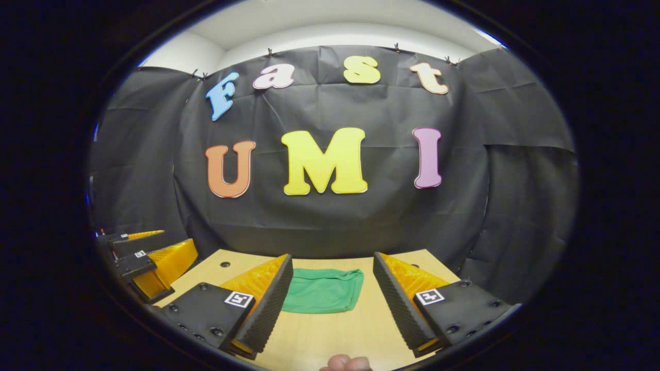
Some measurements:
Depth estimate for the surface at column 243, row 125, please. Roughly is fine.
It's about 66 centimetres away.
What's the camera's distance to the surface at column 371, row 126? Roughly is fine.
That's 71 centimetres.
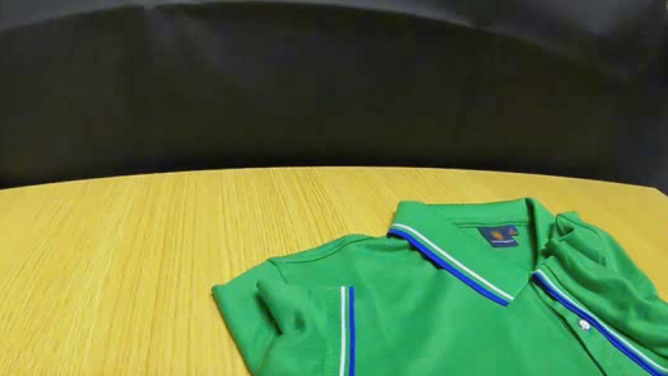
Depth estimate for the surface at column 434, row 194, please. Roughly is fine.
It's about 36 centimetres away.
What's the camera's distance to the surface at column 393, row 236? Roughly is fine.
That's 27 centimetres.
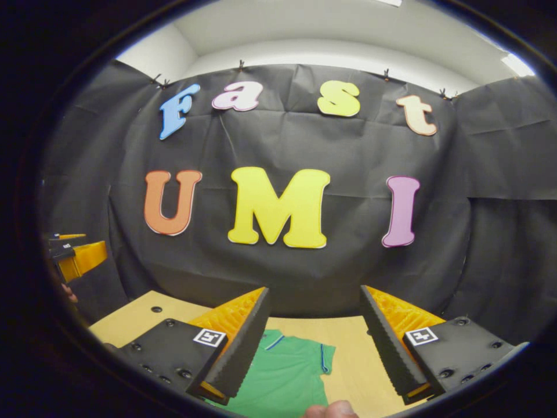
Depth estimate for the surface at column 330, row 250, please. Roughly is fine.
It's about 64 centimetres away.
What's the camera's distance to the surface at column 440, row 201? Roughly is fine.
That's 61 centimetres.
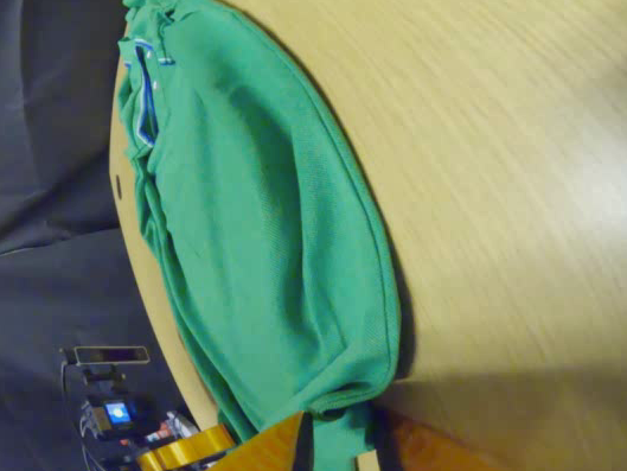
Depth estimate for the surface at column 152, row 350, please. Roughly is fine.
It's about 103 centimetres away.
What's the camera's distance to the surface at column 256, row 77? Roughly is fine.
That's 15 centimetres.
